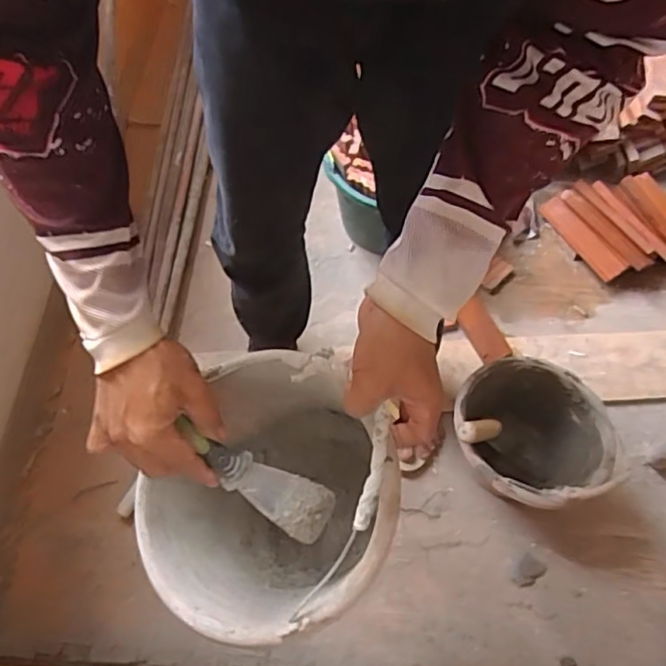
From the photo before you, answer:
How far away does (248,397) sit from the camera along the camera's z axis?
0.607 m

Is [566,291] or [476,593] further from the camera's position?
[566,291]

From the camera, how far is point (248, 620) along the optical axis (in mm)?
505

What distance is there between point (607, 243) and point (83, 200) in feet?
3.838

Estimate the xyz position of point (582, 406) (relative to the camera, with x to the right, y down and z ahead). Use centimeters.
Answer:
(42.9, 12.7, 102.7)

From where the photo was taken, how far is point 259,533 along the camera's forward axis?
2.086 ft

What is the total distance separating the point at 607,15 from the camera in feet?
1.199

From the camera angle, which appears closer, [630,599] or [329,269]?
[630,599]

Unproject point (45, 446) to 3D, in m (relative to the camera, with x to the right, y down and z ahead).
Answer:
(-0.563, 0.222, 1.165)

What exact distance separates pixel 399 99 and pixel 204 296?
73.8 cm

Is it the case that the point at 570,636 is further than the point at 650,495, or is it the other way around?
the point at 650,495

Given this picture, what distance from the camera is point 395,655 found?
3.180 feet

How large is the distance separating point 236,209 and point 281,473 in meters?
0.395

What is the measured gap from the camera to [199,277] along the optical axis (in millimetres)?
1340

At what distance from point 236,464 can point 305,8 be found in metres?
0.424

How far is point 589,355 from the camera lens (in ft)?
4.009

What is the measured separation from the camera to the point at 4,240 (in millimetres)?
1024

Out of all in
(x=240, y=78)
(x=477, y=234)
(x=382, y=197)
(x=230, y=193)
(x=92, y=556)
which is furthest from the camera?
(x=92, y=556)

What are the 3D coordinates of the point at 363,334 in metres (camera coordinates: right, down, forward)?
(0.022, 0.001, 0.441)

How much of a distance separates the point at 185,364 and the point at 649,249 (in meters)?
1.144

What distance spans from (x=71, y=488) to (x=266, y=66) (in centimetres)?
90.0

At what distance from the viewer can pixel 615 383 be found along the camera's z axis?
3.904 ft

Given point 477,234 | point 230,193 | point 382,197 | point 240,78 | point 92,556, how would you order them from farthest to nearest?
point 92,556 → point 382,197 → point 230,193 → point 240,78 → point 477,234
